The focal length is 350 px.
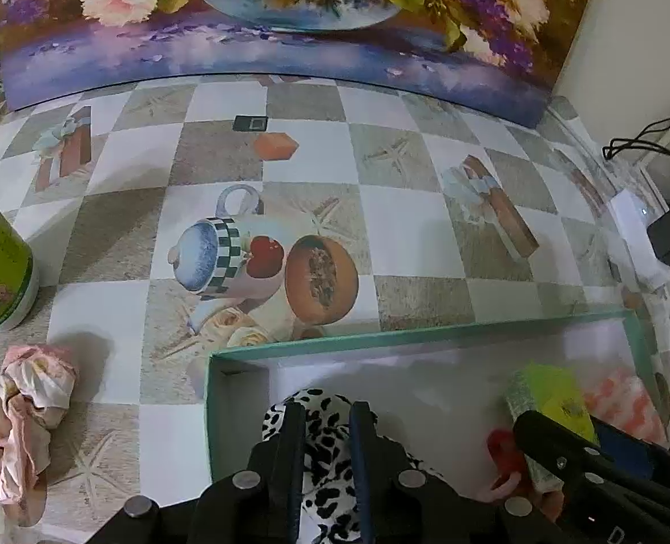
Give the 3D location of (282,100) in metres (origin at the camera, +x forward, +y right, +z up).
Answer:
(0.260, -0.041, 0.141)

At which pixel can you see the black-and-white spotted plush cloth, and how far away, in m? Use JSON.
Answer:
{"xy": [344, 508], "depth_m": 0.092}

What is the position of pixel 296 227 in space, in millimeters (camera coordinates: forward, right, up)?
(199, -22, 26)

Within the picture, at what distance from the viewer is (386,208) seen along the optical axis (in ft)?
0.719

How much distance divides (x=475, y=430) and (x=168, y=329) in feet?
0.543

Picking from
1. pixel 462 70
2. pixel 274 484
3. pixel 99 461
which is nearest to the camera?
pixel 274 484

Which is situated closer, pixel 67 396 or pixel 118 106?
pixel 67 396

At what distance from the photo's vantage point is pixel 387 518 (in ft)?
0.196

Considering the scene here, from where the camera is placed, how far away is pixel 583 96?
382mm

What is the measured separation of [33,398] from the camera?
0.106 metres

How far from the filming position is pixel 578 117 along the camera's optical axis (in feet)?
1.238

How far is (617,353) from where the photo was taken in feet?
0.675

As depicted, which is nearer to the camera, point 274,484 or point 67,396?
point 274,484

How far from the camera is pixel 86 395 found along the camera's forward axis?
0.132m

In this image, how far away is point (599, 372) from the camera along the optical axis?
194mm

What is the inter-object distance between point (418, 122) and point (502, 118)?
0.136 metres

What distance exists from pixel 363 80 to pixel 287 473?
0.326 metres
